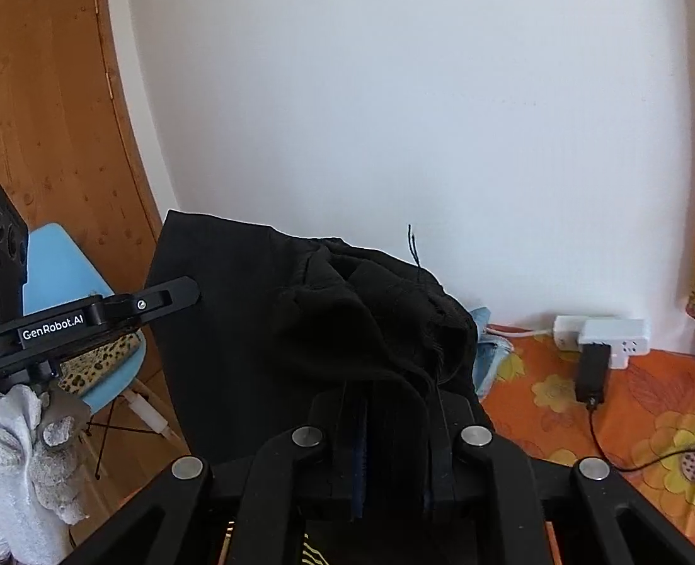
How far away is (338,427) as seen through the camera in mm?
88

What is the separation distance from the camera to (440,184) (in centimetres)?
56.8

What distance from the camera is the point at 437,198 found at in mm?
584

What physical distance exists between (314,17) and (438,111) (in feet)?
1.00

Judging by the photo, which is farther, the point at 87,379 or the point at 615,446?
the point at 87,379

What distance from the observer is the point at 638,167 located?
0.34m

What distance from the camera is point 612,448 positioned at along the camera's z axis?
1.046 ft

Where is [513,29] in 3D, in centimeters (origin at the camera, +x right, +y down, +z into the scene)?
(19.6, -30.8, 36.8)

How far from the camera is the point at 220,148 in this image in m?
1.04

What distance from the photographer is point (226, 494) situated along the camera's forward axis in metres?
0.07

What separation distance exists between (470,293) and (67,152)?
59.13 inches

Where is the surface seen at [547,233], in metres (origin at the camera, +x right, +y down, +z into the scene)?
(0.269, -0.065, 0.472)

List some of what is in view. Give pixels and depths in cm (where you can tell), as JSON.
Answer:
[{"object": "blue chair", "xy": [59, 266], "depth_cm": 84.6}, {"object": "pants", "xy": [269, 331]}]

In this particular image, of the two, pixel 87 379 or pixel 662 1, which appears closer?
pixel 662 1

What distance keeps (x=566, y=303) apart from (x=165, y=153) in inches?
61.00

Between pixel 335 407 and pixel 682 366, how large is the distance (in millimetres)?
518

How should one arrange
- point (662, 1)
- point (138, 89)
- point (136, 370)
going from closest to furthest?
point (662, 1) < point (136, 370) < point (138, 89)

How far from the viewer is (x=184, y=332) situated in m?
0.22
